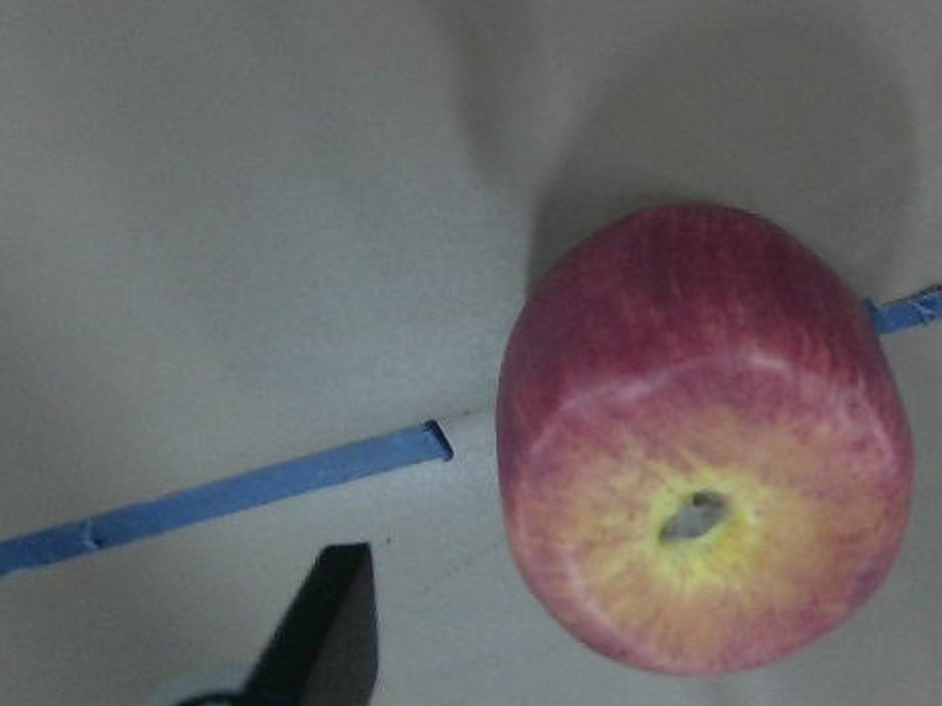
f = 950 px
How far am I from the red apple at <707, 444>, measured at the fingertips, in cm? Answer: 3.0 cm from the fingertips.
